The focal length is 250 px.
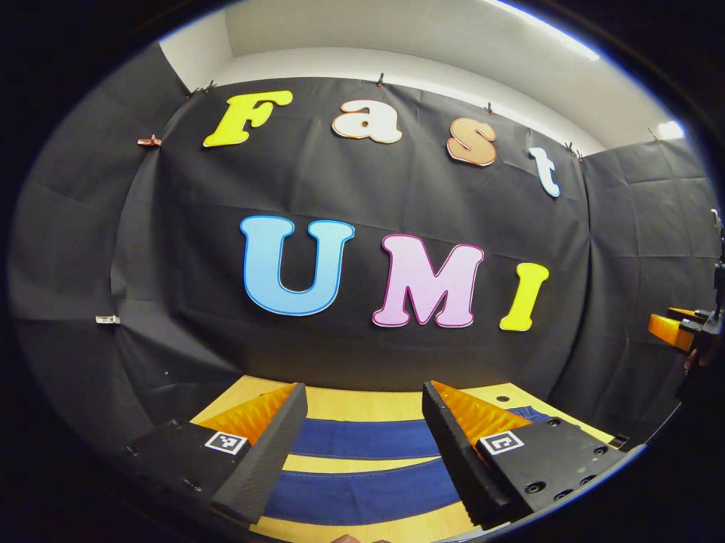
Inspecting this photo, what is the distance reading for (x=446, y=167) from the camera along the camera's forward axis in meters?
0.773

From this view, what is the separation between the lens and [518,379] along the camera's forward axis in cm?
86.7

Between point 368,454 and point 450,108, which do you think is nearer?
point 368,454

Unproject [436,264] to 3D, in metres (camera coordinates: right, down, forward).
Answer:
(0.251, -0.028, 0.787)

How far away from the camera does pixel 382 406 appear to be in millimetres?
725

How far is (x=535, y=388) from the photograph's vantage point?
0.864 meters

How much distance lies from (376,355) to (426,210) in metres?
0.589

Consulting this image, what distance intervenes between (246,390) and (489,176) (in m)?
1.292

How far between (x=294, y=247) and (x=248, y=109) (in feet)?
2.474

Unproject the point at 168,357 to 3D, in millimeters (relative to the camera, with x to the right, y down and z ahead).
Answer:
(-744, 364, 639)

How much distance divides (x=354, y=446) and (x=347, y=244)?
0.684 meters

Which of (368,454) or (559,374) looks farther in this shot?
(559,374)

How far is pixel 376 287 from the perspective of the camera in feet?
2.521

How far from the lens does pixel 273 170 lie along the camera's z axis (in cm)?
72.9

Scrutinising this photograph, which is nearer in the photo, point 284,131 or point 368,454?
point 368,454

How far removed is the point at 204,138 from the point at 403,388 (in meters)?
1.428

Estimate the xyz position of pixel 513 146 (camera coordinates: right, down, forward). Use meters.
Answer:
(0.672, -0.644, 0.790)

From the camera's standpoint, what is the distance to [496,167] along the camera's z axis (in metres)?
0.788

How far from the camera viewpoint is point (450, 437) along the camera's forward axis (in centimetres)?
7.4

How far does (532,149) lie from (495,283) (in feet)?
2.568

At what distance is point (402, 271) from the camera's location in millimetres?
776
